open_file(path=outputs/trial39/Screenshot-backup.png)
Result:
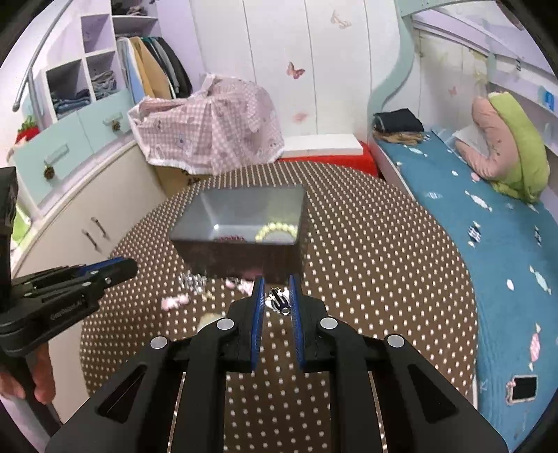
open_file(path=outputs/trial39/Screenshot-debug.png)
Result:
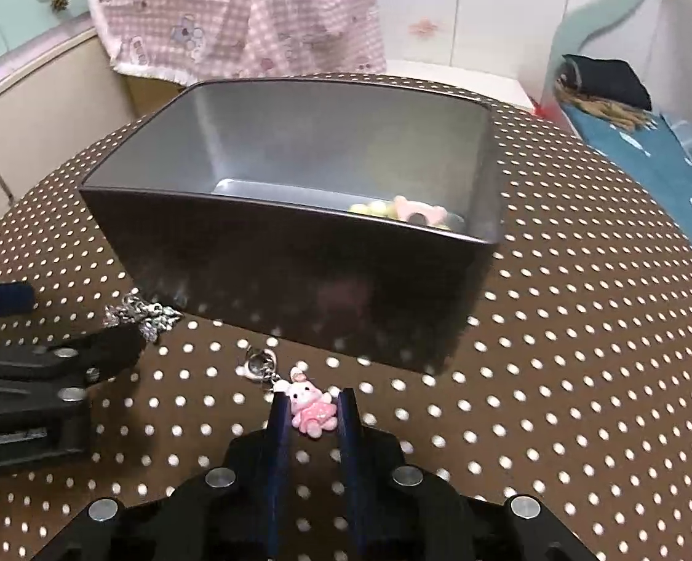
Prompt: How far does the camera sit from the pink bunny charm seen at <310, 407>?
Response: 129 millimeters.

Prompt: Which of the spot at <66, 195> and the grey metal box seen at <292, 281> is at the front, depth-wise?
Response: The grey metal box seen at <292, 281>.

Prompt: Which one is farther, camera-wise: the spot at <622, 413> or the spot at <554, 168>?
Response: The spot at <554, 168>.

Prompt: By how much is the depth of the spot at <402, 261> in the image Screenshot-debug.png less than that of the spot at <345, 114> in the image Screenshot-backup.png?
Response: 1261 millimeters.

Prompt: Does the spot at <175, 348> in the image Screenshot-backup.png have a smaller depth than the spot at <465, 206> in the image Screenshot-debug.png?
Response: Yes.

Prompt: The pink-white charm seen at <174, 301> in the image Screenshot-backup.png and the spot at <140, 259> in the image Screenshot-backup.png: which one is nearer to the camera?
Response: The pink-white charm seen at <174, 301> in the image Screenshot-backup.png.

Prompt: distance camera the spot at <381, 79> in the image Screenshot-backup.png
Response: 1107 millimeters.

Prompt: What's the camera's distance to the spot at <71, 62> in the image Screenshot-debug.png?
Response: 622 millimeters.

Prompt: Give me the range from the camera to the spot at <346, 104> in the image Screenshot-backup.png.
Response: 1306 millimeters.

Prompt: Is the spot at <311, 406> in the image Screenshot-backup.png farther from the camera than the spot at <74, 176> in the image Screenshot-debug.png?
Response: No.

